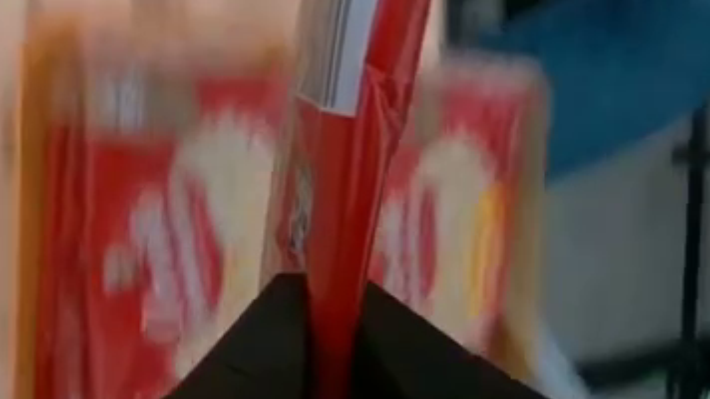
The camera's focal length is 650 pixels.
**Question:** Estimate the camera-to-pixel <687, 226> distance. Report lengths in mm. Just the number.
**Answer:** 1983

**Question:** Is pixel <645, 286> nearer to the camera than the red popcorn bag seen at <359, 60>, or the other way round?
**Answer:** red popcorn bag seen at <359, 60>

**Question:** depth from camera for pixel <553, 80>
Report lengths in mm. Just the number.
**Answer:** 701

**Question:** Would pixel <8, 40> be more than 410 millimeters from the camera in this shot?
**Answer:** Nope.

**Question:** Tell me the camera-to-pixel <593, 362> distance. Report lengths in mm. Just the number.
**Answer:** 1779

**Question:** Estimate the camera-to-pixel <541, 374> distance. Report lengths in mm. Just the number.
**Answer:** 354

